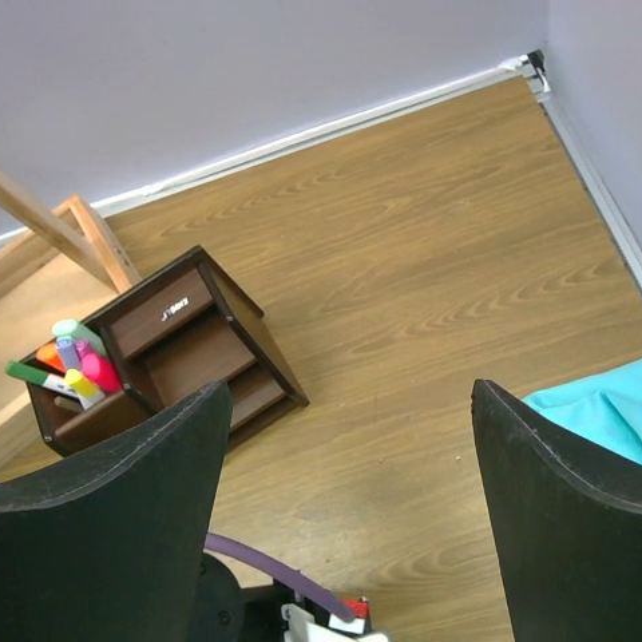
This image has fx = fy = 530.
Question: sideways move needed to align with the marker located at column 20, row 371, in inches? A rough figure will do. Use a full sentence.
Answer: The left-right offset of the marker located at column 20, row 371 with respect to the end effector is 11in left.

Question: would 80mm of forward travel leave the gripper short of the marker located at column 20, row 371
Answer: yes

